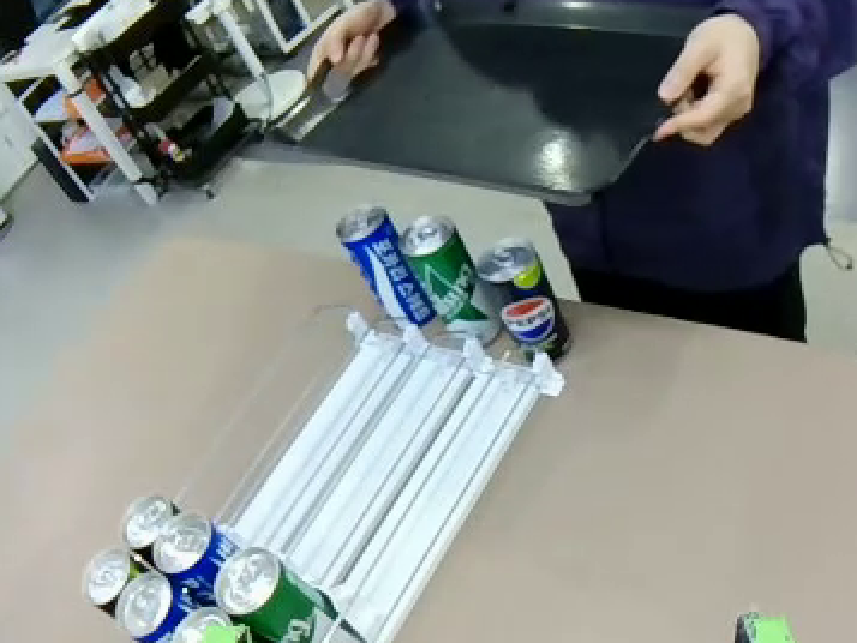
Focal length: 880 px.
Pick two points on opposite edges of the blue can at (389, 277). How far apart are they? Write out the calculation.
Real size: about 12.9 cm
Edges: (355, 209), (413, 325)
Size in the image = sqrt((413 - 355)^2 + (325 - 209)^2) = 130 px
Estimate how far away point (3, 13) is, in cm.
374.7
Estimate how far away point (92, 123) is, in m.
2.839
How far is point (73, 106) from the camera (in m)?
3.004
